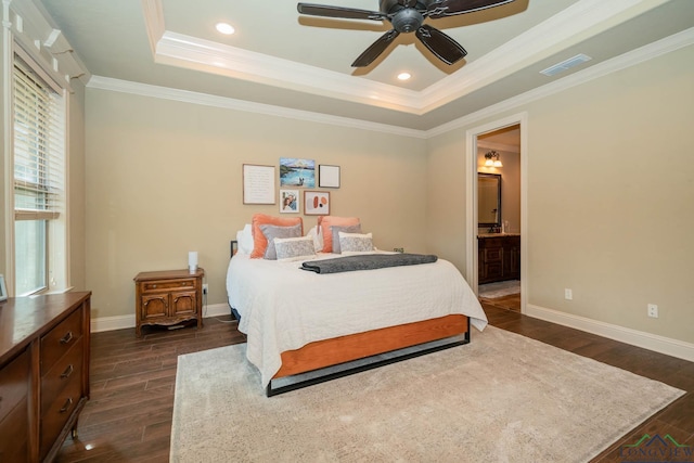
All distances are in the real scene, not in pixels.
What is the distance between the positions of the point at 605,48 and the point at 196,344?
4.61 m

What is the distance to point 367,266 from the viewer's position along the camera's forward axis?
8.29 feet

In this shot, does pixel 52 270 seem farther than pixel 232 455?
Yes

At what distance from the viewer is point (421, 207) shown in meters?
5.36

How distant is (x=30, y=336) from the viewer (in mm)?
1076

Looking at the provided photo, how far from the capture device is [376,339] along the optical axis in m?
2.44

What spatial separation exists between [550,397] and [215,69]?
13.2ft

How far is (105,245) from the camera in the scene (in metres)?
3.37

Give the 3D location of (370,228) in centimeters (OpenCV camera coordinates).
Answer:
(37, -5, 490)

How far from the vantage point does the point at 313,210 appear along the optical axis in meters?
4.45

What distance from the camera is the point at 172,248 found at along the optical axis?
3641 mm

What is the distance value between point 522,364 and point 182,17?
161 inches

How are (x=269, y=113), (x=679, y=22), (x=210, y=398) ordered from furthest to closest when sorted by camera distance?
1. (x=269, y=113)
2. (x=679, y=22)
3. (x=210, y=398)

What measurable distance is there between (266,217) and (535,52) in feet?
10.7

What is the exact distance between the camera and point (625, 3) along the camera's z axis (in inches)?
93.8

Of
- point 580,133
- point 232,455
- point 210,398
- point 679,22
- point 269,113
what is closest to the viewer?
point 232,455

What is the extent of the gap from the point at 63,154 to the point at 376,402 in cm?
332

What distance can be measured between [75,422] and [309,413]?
1.19 m

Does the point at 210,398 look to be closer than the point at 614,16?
Yes

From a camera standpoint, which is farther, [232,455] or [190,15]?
[190,15]

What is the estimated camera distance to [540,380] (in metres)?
2.24

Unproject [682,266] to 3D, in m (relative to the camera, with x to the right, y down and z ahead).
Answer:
(2.82, 0.29, 2.62)

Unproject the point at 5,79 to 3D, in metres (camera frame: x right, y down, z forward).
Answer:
(-2.00, -0.89, 1.82)
